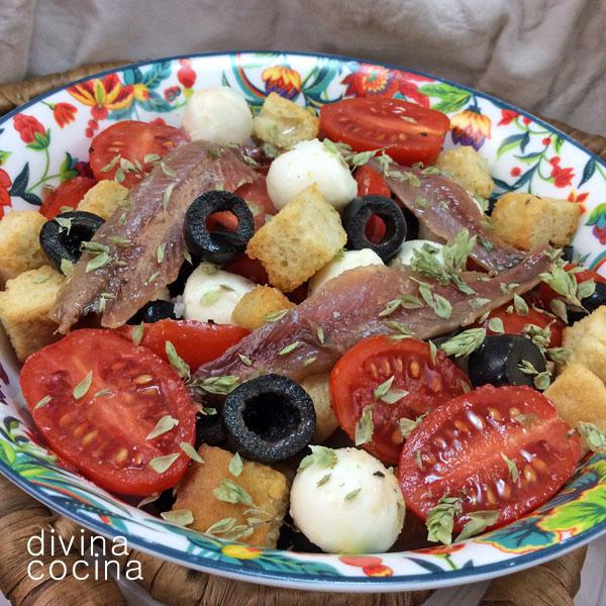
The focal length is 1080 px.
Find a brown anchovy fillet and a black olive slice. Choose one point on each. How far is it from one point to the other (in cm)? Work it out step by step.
Brown anchovy fillet: pixel (364, 319), depth ≈ 24.3 cm
Black olive slice: pixel (269, 418), depth ≈ 22.9 cm
Difference across the image ≈ 3.0 cm
Depth difference = 24.3 − 22.9 = 1.4 cm
Straight-line distance = √(difference across the image² + depth difference²) = √(3.0² + 1.4²) = 3.3 cm
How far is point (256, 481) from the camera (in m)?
0.22
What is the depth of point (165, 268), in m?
0.25
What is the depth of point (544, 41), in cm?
32.5
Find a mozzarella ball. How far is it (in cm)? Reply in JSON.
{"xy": [347, 502], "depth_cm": 21.1}
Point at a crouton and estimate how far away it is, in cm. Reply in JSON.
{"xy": [219, 509], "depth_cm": 21.5}
